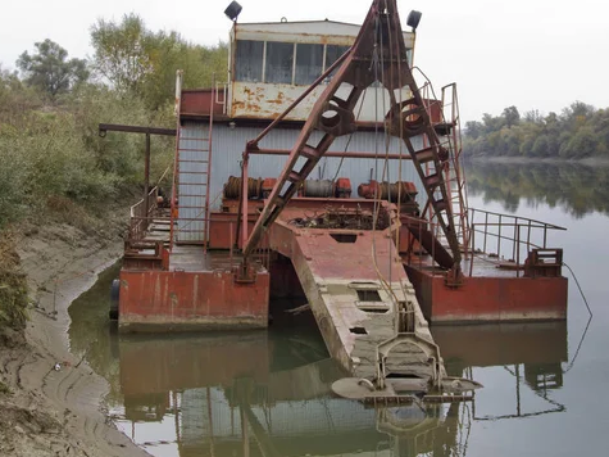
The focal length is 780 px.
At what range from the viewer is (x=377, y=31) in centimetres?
996

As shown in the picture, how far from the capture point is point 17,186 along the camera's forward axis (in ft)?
52.2

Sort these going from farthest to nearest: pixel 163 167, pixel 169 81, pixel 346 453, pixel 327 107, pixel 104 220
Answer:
pixel 169 81 → pixel 163 167 → pixel 104 220 → pixel 327 107 → pixel 346 453

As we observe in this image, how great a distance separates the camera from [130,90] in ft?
137

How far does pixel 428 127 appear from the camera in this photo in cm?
1084

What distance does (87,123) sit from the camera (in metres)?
28.2

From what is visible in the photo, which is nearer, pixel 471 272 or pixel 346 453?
pixel 346 453

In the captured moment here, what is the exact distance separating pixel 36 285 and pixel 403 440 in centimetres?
917

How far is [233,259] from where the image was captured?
48.7 feet

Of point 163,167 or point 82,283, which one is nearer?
point 82,283

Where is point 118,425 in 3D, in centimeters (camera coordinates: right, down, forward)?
(-220, 233, 933)

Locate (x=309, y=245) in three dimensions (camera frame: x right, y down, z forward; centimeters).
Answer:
(9, 29, 1305)

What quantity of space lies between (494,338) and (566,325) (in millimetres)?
1661

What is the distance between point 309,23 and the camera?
55.4 ft

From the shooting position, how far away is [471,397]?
32.4 feet

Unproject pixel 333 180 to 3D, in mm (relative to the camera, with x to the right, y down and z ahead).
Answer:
(627, -1020, 16500)

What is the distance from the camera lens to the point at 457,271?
13.4 m

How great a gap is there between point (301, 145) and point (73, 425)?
15.9 feet

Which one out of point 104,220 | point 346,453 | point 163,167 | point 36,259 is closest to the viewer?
point 346,453

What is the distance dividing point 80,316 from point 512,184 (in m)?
60.4

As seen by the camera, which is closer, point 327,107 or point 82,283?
point 327,107

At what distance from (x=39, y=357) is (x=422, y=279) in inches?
265

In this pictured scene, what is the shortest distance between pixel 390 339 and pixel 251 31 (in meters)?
9.61
